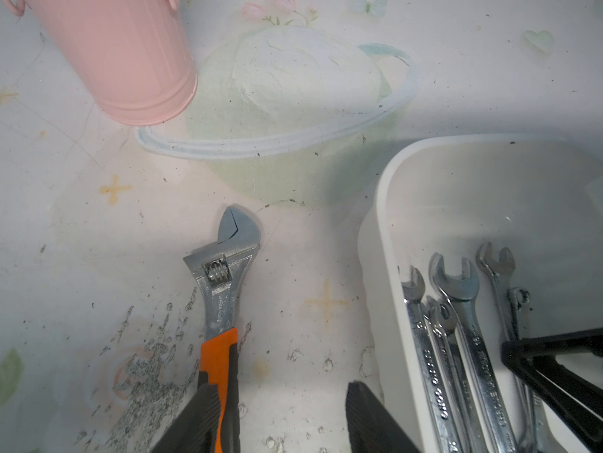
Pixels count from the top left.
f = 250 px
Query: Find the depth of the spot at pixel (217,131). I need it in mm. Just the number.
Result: 223
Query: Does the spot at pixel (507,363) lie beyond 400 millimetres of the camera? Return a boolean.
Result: False
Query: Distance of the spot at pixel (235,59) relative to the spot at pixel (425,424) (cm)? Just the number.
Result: 30.0
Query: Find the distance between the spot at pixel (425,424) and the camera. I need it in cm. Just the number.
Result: 10.8
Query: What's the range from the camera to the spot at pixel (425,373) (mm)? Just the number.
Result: 177
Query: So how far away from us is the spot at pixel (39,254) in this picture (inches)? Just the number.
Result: 6.7
